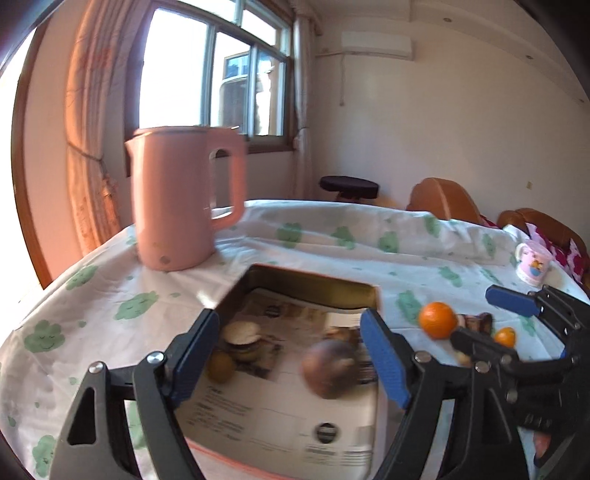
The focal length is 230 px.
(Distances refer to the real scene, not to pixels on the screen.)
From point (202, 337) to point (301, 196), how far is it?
238.7 cm

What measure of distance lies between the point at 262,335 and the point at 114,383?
0.17m

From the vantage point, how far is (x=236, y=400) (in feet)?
0.50

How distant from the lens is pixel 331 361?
0.476 feet

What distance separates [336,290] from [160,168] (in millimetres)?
277

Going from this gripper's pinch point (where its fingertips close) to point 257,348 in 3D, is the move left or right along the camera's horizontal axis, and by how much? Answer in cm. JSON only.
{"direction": "left", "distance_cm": 2.7}

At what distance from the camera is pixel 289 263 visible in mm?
344

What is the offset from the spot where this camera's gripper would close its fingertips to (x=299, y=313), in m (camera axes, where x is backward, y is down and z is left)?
(-0.120, 0.035, -0.013)

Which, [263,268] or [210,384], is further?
[263,268]

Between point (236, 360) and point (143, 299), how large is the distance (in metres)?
0.16

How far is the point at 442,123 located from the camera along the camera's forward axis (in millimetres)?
1706

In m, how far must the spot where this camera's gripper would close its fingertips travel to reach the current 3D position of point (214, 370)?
0.09

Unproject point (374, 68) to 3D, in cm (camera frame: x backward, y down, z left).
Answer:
(-174.1, -203.6, -94.9)

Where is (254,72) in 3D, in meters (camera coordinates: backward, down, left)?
(-1.395, -1.476, 0.277)

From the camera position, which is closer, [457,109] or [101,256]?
[101,256]

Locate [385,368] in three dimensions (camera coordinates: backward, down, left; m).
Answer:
(-0.080, 0.049, -0.041)

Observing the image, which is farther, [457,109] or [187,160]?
[457,109]

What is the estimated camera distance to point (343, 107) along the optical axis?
2.10m

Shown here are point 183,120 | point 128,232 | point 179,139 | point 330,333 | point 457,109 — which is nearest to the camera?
point 330,333

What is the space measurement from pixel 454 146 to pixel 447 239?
2300 millimetres

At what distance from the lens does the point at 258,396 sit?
157 mm

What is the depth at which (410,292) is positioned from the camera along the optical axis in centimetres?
28.6

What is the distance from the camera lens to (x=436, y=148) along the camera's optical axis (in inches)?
73.32

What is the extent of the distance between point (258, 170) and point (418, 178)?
171.3 cm

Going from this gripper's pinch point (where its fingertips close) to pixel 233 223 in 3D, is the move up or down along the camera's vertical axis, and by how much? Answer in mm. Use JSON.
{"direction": "up", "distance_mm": 83}

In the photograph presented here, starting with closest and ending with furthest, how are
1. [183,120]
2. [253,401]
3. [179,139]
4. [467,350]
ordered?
1. [467,350]
2. [253,401]
3. [179,139]
4. [183,120]

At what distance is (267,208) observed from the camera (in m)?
0.43
